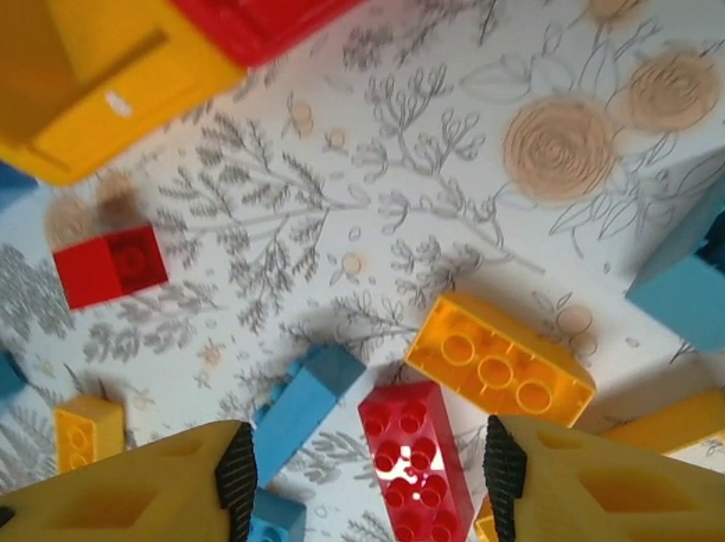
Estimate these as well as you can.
Prompt: With fingertips that can travel 0.5 metres in a straight line, would the gripper manage to reach the red cube at (116,264)? (Y/N)
Response: Y.

Prompt: Would a 0.05 metres forward shift leave the gripper's fingertips short of the blue brick at (323,375)? (Y/N)
Response: Y.

Prompt: Left or right: which way does the yellow bin at (54,56) travel to reach the blue brick at (323,375) in this shot?
Response: right

Prompt: To get to the yellow bin at (54,56), what vertical direction in the photo does the red cube at (116,264) need to move in?
Response: up

Prompt: On screen, is the red cube at (116,264) positioned down or up compared with the blue brick at (323,375)?
Response: up

